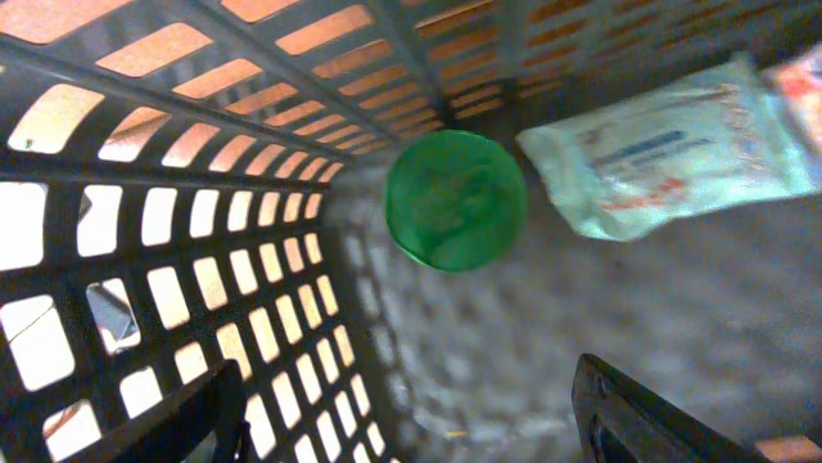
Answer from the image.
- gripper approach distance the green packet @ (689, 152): 14.9 cm
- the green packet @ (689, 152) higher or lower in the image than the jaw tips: Higher
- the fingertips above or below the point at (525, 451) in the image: Above
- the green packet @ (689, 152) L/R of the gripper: Right
